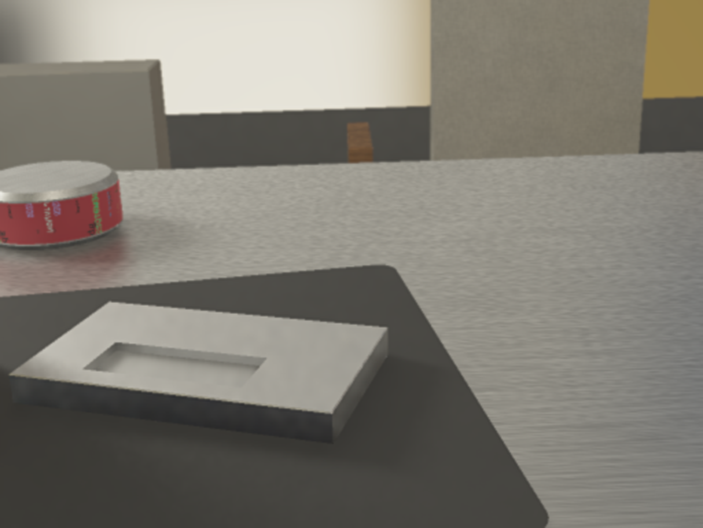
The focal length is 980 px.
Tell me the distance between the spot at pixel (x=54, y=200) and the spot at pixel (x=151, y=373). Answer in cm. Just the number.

20.9

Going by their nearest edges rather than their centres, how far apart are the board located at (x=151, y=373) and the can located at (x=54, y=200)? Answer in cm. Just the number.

13.0

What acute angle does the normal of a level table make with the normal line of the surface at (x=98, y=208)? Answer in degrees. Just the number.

90

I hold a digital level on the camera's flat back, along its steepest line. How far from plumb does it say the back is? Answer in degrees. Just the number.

20

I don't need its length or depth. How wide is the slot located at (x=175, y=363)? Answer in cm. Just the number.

2.7

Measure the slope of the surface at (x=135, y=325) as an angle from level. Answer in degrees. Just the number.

0

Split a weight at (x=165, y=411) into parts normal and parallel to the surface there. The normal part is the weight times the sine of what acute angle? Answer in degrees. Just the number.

0

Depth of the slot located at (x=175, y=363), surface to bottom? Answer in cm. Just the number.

0.4

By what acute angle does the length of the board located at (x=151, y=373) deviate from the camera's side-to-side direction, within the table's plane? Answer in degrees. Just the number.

17

